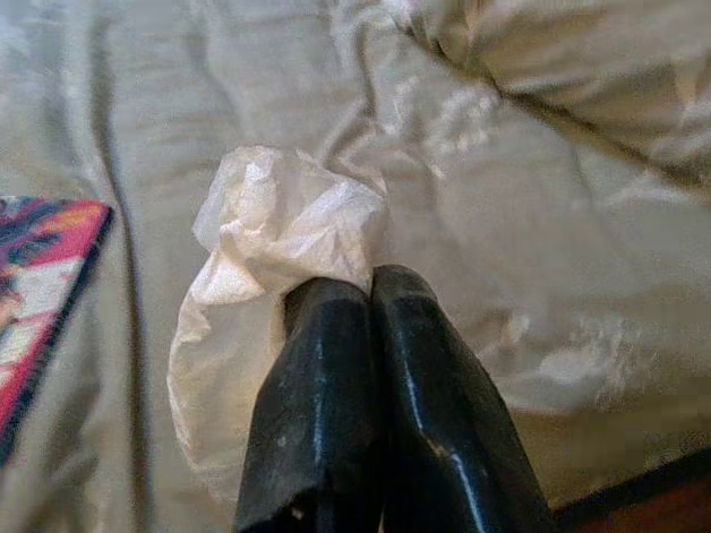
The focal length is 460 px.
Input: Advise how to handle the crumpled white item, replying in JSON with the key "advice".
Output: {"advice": "Pinch a fold gently and lift slowly, since the material is thin and could tear or snag."}
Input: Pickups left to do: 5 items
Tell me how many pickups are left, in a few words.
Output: 5 items left
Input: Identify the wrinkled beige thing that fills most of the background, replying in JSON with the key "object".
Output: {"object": "fabric cover"}
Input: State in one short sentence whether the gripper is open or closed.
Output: The gripper is closed.
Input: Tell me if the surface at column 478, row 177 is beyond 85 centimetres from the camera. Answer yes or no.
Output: no
